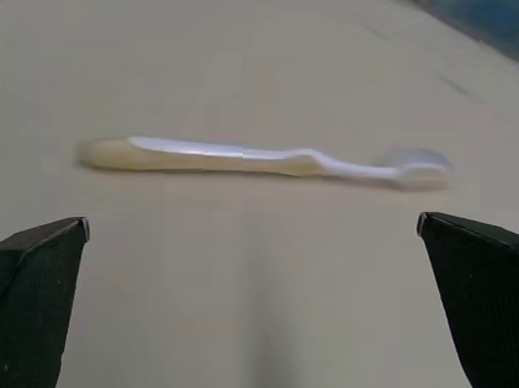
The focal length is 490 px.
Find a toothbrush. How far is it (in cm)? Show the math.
Position in the image: (255, 158)
Edge pixels: (78, 151), (451, 171)
Apparent span = √((451 - 78)² + (171 - 151)²) = 374 px
Actual span ≈ 18.7 cm
Distance from the camera = focal length × actual span / apparent span = 490 × 18.7 / 374 = 24.5 cm
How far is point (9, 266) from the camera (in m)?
0.07
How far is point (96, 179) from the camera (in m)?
0.22
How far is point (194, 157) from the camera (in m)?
0.22
